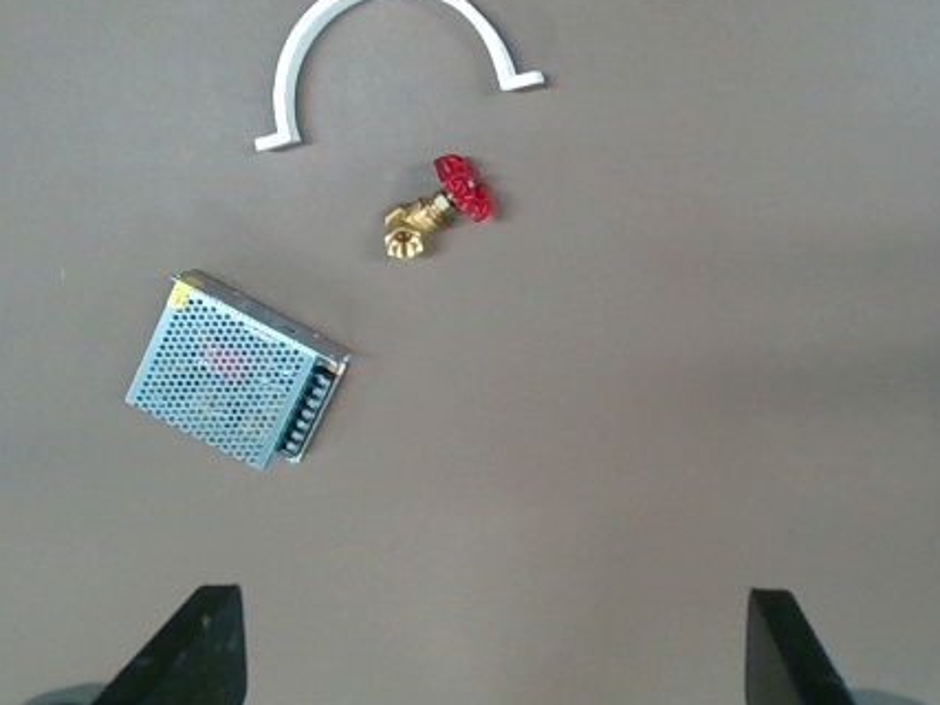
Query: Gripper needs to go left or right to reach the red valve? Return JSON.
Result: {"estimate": "left"}
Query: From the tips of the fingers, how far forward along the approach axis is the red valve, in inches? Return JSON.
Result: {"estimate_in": 16.0}
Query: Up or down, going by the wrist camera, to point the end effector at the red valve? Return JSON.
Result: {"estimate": "up"}
